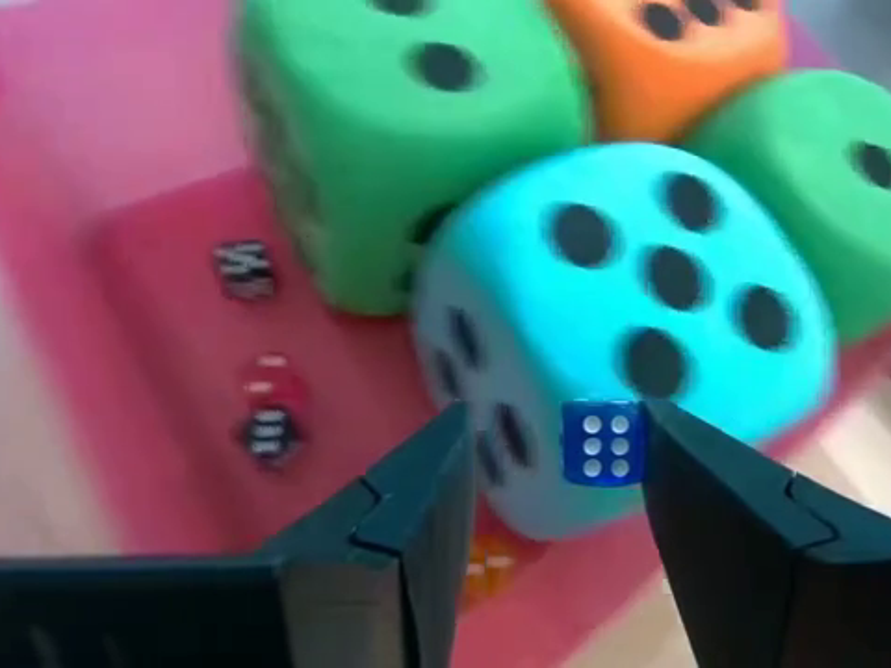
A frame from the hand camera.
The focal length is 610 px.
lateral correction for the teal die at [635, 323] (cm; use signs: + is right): 1.6
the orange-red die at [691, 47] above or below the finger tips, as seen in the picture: above
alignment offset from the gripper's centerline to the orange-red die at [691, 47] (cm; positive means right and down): [4.1, -7.1]
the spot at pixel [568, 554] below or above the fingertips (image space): below
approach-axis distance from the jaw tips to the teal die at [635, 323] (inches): 1.0
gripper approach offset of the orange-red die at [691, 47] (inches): 3.7
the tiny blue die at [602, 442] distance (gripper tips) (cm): 0.8
